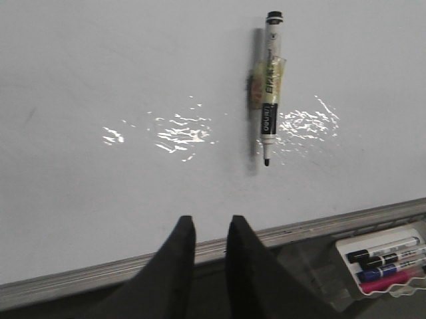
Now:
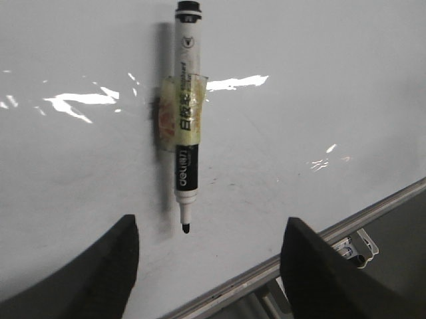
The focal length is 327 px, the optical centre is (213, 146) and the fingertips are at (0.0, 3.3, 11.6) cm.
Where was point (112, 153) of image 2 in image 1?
[220, 109]
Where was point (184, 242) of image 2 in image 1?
[264, 182]
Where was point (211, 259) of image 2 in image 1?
[284, 201]
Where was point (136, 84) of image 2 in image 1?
[238, 66]
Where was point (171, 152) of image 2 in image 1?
[259, 109]
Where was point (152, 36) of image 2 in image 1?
[250, 37]
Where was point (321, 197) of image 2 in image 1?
[383, 174]
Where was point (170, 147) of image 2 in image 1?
[258, 105]
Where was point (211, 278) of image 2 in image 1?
[284, 215]
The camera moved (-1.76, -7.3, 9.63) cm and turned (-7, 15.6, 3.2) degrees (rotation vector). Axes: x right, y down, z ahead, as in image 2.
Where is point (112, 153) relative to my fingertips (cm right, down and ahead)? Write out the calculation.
In image 1: (220, 109)
Lens distortion: small
Corrected for the turn = (220, 109) rotated by (7, -15.6, -3.2) degrees = (125, 68)
Parallax in y = 68 - 153 = -85 px
Pixels from centre = 68 - 146 = -78 px
Depth = (focal length * move down - pixels from centre * move ahead) / parallax = (327 * (-7.3) - (-78) * 9.63) / (-85) = (-2387.1 - (-751.14)) / (-85) = -1635.96 / (-85) = 19.2 cm
Right of the camera = (x - centre x) * depth / focal length = (112 - 213) * 19.2 / 327 = -5.9 cm
Down from the camera = (y - centre y) * depth / focal length = (153 - 146) * 19.2 / 327 = 0.4 cm
From the fingertips = (right, down, depth) - fingertips = (-5.9, 0.4, 19.2) - (0.0, 3.3, 11.6) = (-5.9, -2.9, 7.6) cm
Would closing now pinch that exact spot? no
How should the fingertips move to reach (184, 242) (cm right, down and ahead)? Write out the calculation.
In image 1: (264, 182)
Lens distortion: small
Corrected for the turn = (264, 182) rotated by (7, -15.6, -3.2) degrees = (175, 141)
Parallax in y = 141 - 242 = -101 px
Pixels from centre = 141 - 146 = -5 px
Depth = (focal length * move down - pixels from centre * move ahead) / parallax = (327 * (-7.3) - (-5) * 9.63) / (-101) = (-2387.1 - (-48.15)) / (-101) = -2338.95 / (-101) = 23.2 cm
Right of the camera = (x - centre x) * depth / focal length = (184 - 213) * 23.2 / 327 = -2.1 cm
Down from the camera = (y - centre y) * depth / focal length = (242 - 146) * 23.2 / 327 = 6.8 cm
From the fingertips = (right, down, depth) - fingertips = (-2.1, 6.8, 23.2) - (0.0, 3.3, 11.6) = (-2.1, 3.5, 11.6) cm
Would closing now pinch that exact spot? no
